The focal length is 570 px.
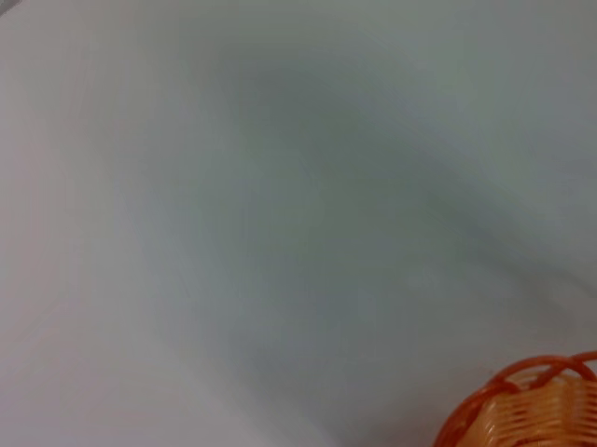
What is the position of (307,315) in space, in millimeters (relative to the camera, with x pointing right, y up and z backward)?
(6, -37, -233)

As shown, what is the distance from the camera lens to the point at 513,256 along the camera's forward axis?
250 mm

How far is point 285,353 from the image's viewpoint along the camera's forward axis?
0.744 ft

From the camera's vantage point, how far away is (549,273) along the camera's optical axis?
24.9cm

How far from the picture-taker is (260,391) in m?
0.220

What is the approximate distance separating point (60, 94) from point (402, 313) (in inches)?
7.38

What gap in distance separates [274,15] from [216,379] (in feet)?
0.608

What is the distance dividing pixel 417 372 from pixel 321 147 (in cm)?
10.9

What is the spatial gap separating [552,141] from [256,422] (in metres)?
0.190

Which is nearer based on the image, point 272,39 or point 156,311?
point 156,311

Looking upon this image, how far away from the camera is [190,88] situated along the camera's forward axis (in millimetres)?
274

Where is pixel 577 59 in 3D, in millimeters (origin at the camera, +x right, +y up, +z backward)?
(147, 86, -296)

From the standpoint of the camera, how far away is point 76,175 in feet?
0.835

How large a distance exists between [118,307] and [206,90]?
0.364 feet

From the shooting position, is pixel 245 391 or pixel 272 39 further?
pixel 272 39

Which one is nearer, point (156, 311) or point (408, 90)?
point (156, 311)

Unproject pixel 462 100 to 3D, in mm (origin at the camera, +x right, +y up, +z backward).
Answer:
(84, 62, -281)

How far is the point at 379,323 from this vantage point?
0.235 m

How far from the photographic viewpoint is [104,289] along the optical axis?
0.235 metres

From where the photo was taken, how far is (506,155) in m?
0.270

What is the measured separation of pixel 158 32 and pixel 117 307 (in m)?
0.141
